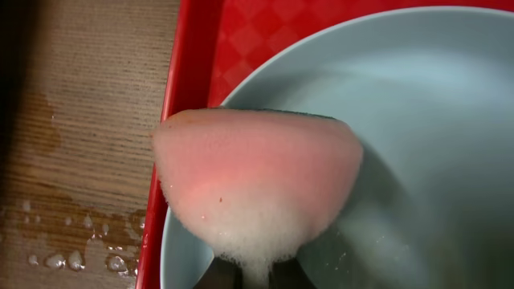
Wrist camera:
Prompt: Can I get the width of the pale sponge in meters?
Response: 0.055 meters

